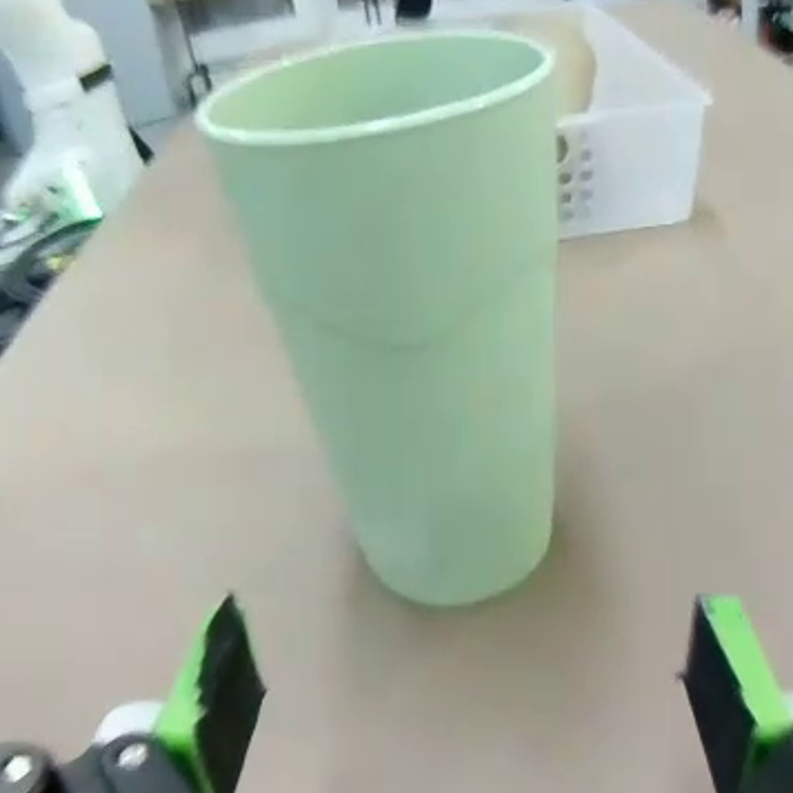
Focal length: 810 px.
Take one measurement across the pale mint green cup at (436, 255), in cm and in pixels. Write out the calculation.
Real size ≈ 16.6 cm
Endpoints: (357, 44), (545, 545)
Size in the image = √((545 - 357)² + (545 - 44)²) = 535 px
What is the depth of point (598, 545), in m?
0.265
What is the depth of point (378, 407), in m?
0.201
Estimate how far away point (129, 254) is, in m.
0.510
